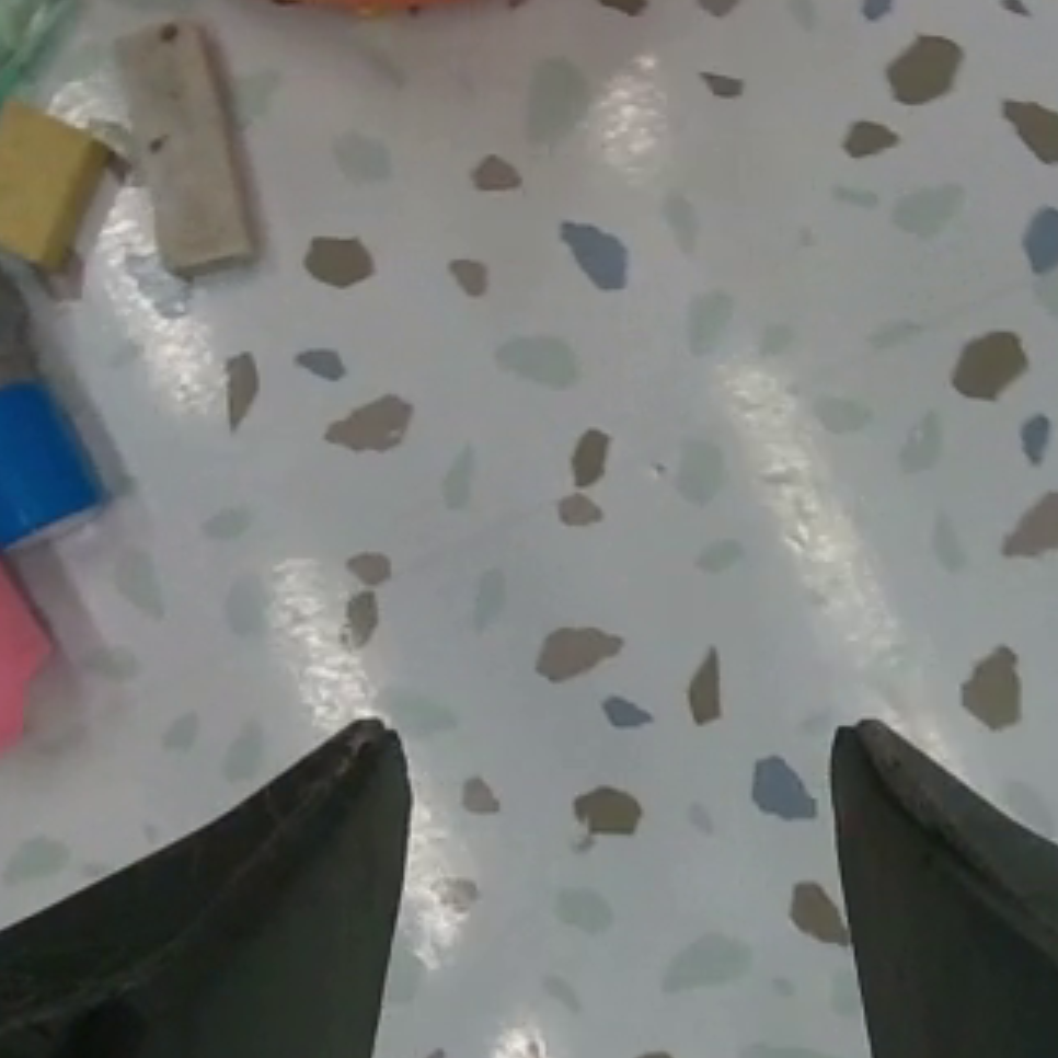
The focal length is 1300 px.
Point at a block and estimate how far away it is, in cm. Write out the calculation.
Location: (182, 123)
Opposite edges: (157, 28), (215, 267)
Apparent span = sqrt((215 - 157)^2 + (267 - 28)^2) = 246 px
Real span ≈ 5.7 cm
Distance from the camera = focal length * real span / apparent span = 1300 * 5.7 / 246 = 30.1 cm
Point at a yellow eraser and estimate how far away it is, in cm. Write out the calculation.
Location: (34, 179)
Opposite edges: (5, 247), (59, 123)
Apparent span = sqrt((59 - 5)^2 + (247 - 123)^2) = 135 px
Real span ≈ 3.1 cm
Distance from the camera = focal length * real span / apparent span = 1300 * 3.1 / 135 = 29.9 cm
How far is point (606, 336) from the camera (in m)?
0.31
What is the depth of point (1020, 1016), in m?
0.08
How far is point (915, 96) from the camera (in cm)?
30.4
